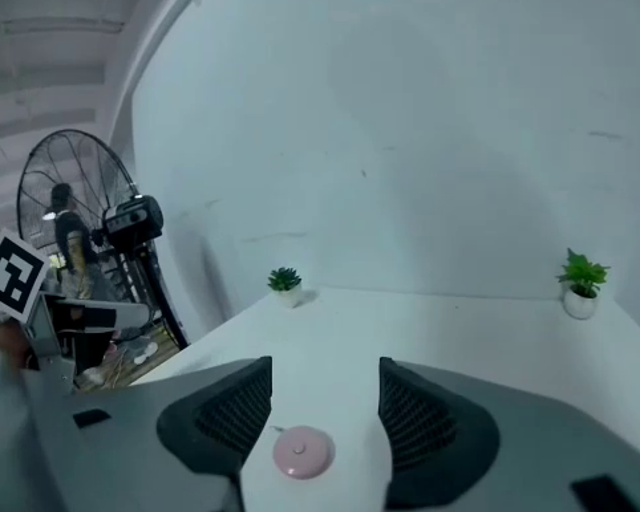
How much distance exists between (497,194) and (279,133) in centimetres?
46.8

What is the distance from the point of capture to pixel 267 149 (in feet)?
1.534

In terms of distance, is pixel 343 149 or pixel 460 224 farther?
pixel 343 149

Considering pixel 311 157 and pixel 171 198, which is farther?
pixel 171 198

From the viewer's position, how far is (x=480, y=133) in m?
0.245

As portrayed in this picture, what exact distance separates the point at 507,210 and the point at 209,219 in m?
0.839

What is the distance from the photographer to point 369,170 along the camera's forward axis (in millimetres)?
363

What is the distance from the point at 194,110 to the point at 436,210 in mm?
837

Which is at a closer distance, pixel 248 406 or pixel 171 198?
pixel 248 406

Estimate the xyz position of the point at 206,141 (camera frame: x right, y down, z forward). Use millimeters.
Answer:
(-383, -388, 580)

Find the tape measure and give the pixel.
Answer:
(300, 451)

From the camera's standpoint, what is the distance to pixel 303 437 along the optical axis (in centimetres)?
15.3

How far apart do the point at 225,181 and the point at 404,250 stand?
1.818ft

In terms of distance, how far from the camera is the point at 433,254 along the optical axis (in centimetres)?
34.6

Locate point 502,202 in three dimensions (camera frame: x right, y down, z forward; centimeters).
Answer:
(30.3, -9.2, 25.8)

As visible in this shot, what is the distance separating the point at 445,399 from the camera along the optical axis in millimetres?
48

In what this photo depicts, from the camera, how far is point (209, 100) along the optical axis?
52.3 cm

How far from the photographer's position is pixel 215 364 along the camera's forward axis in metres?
0.277
